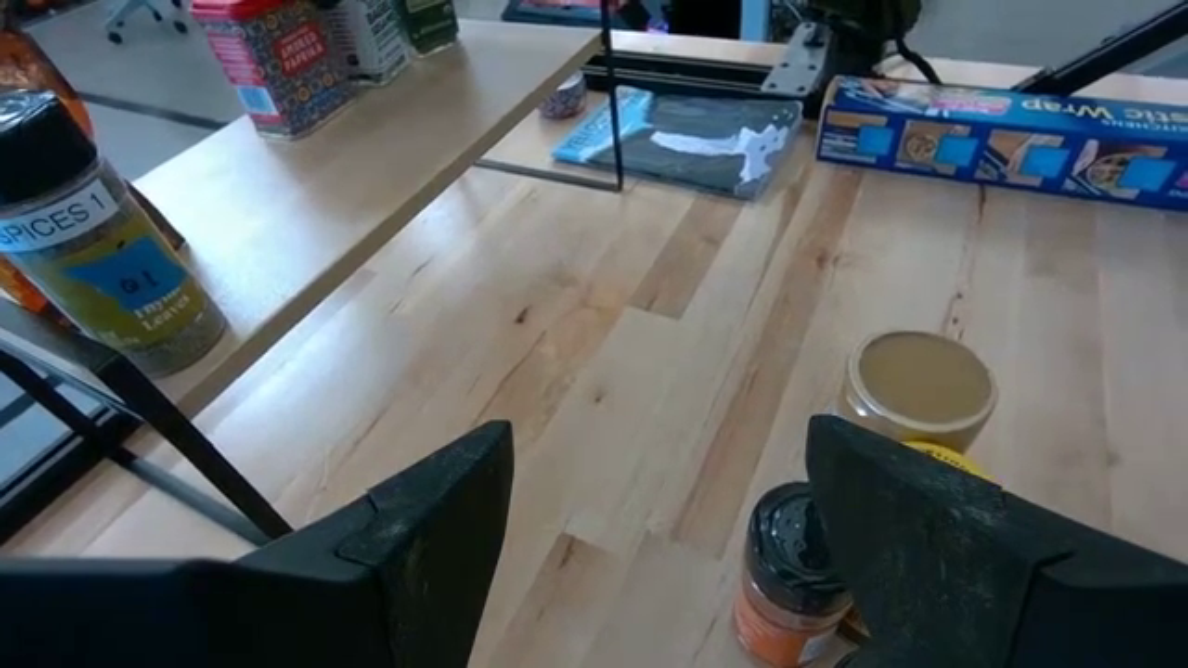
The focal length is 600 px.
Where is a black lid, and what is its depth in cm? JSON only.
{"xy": [47, 149], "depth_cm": 19.1}
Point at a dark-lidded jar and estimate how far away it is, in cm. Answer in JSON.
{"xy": [84, 244], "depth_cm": 20.5}
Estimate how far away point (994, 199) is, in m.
0.510
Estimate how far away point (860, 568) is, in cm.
8.7
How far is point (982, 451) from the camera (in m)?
0.351
